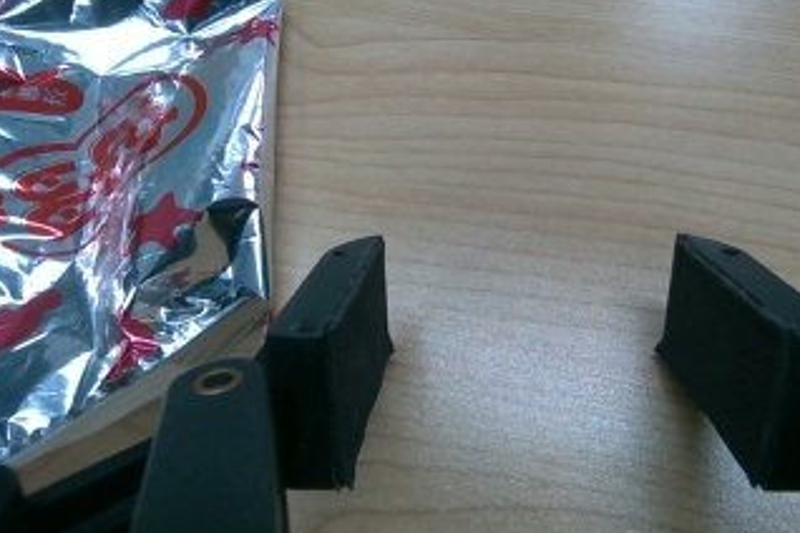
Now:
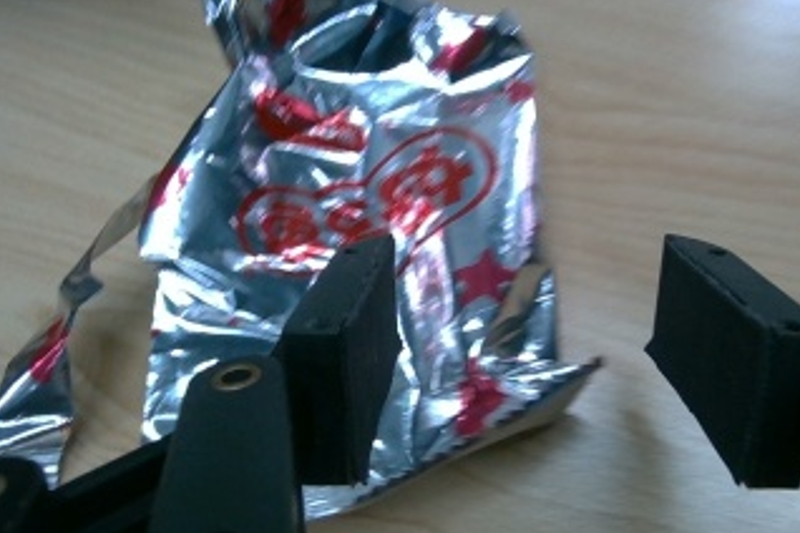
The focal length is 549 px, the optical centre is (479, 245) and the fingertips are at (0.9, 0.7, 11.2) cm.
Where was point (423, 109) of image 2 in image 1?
[149, 60]
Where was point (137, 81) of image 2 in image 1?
out of view
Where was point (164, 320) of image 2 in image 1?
out of view
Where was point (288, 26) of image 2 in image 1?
out of view
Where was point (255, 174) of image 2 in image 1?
out of view
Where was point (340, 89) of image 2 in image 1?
[50, 45]
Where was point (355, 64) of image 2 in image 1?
[68, 15]
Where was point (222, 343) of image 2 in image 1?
out of view
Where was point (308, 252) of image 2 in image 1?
out of view
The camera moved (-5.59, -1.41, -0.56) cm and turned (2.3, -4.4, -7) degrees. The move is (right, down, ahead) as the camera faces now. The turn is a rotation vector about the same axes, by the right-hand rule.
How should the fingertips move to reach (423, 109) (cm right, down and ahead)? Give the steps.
Same point in image 1: (149, 60)
Lens distortion: small
Corrected for the turn = (149, 60) rotated by (-2.3, 4.4, 7) degrees = (230, 57)
Parallax in x = 230 - 423 = -193 px
Pixels from centre = 230 - 479 = -249 px
Depth = (focal length * move right - pixels from centre * move ahead) / parallax = (549 * (-5.59) - (-249) * (-0.56)) / (-193) = (-3068.91 - 139.44) / (-193) = -3208.35 / (-193) = 16.6 cm
Right of the camera = (x - centre x) * depth / focal length = (423 - 479) * 16.6 / 549 = -1.7 cm
Down from the camera = (y - centre y) * depth / focal length = (109 - 245) * 16.6 / 549 = -4.1 cm
From the fingertips = (right, down, depth) - fingertips = (-1.7, -4.1, 16.6) - (0.9, 0.7, 11.2) = (-2.6, -4.8, 5.4) cm
If I closed now, would that point be between the fingertips? no
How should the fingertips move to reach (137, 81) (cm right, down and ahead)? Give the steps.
Same point in image 1: out of view, so can't triangulate
Depth: about 19.6 cm
Right of the camera: about -12.4 cm
Down from the camera: about -5.9 cm
From the fingertips = (right, down, depth) - fingertips = (-12.4, -5.9, 19.6) - (0.9, 0.7, 11.2) = (-13.3, -6.6, 8.4) cm
If I closed now, would that point be between the fingertips? no
